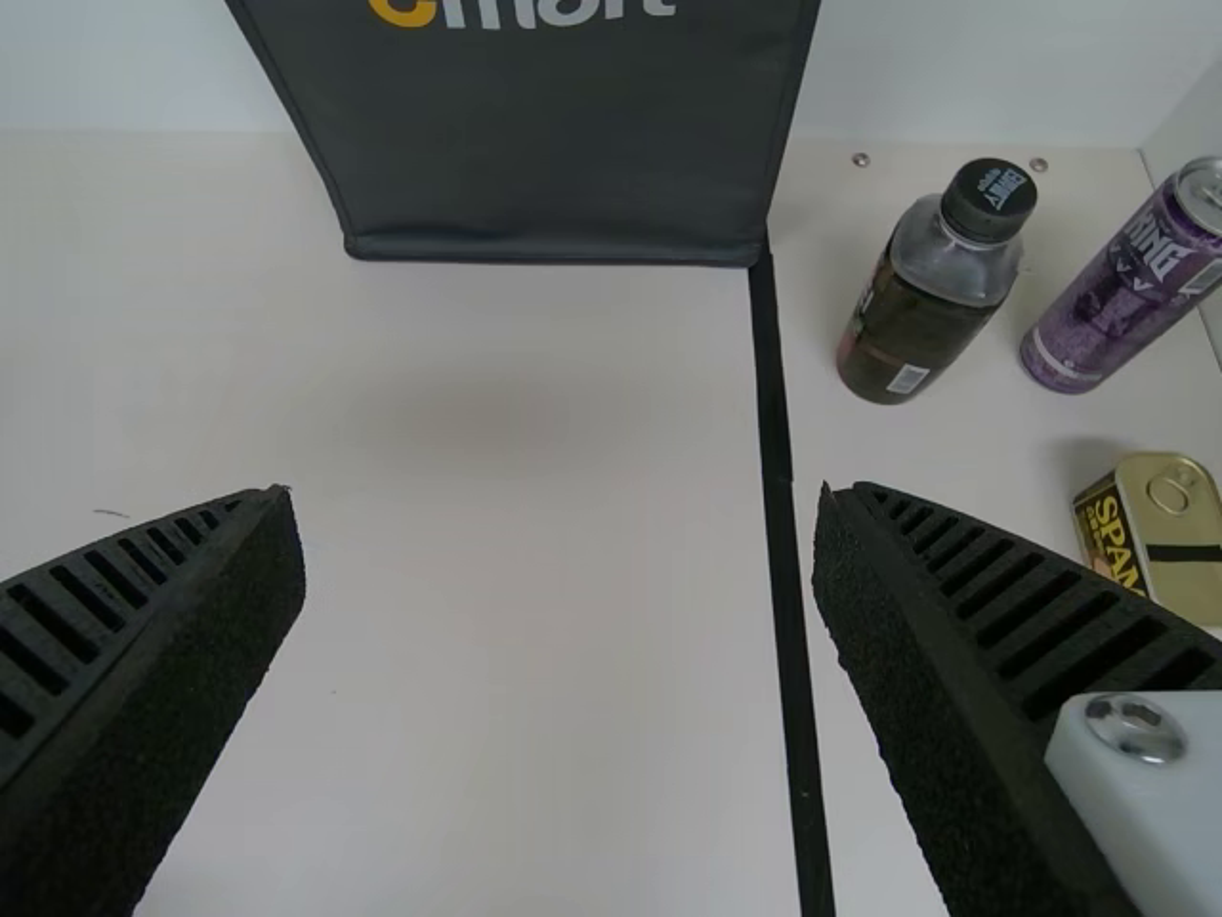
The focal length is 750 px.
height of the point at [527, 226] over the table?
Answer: 3.2 cm
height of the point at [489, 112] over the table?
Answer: 12.7 cm
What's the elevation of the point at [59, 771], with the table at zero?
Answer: 36.6 cm
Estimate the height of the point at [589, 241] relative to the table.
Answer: 1.8 cm
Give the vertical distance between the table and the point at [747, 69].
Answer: 15.6 cm
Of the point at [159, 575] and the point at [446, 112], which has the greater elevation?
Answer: the point at [159, 575]
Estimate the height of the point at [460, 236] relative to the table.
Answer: 2.0 cm
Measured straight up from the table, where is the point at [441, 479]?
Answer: 0.0 cm
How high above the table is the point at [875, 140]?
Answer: 0.0 cm
